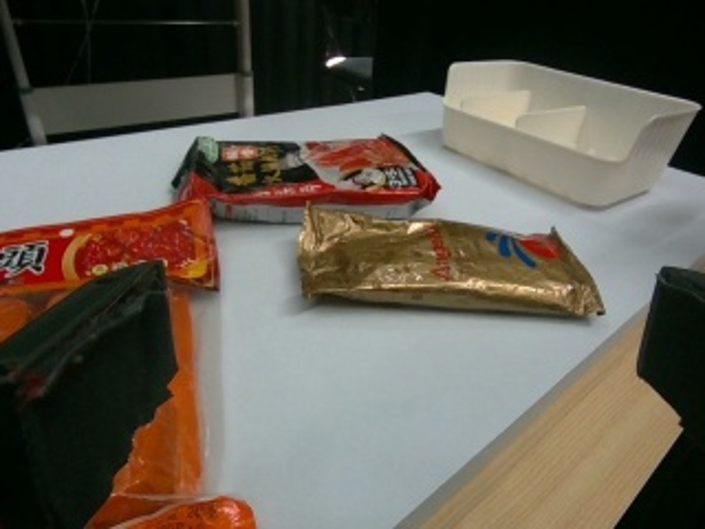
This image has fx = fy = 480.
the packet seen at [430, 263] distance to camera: 29.9 cm.
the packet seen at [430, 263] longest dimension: 19.2 cm.
